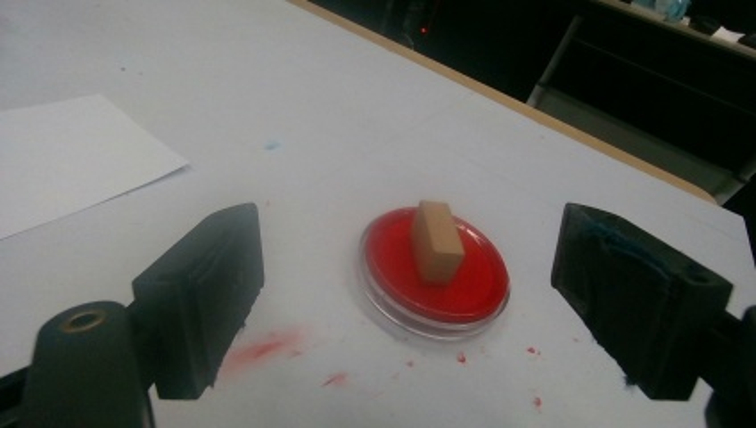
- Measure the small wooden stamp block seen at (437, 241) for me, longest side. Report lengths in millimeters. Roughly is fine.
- 40mm.
